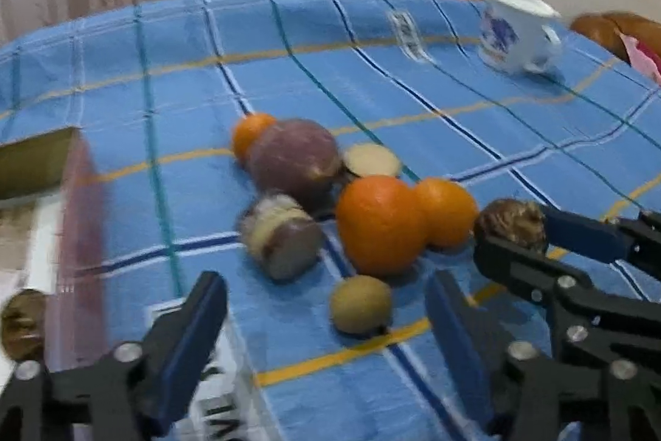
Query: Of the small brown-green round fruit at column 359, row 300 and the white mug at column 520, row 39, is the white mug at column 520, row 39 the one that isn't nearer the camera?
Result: yes
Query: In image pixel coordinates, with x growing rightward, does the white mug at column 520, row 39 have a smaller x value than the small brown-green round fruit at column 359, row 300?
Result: no
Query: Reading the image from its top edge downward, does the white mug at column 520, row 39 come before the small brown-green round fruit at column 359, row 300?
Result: yes
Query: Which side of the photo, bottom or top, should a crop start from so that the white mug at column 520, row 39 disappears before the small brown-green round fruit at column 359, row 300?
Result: top
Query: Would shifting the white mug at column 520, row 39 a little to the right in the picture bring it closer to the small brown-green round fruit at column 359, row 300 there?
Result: no
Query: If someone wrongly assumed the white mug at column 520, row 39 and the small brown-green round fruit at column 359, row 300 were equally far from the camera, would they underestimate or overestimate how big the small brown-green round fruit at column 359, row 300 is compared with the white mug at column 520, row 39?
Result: overestimate
